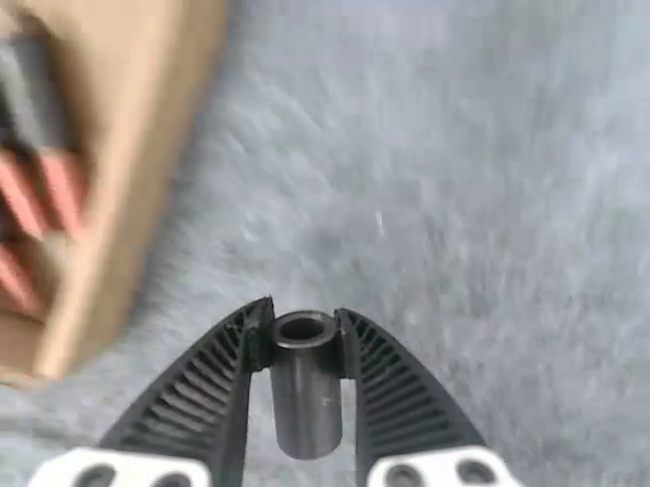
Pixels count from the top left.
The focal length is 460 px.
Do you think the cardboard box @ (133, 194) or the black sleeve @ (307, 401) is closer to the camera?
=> black sleeve
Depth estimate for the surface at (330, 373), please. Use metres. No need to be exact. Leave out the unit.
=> 0.12
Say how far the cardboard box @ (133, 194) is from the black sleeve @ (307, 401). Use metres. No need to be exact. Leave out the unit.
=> 0.08
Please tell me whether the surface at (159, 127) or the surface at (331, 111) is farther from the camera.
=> surface at (331, 111)
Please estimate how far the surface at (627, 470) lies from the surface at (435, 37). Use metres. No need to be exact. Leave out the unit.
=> 0.17
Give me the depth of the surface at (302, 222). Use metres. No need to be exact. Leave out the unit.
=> 0.16
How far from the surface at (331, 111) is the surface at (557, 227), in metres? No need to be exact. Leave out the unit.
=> 0.09
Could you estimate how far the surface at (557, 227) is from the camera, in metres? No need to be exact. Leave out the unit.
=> 0.17
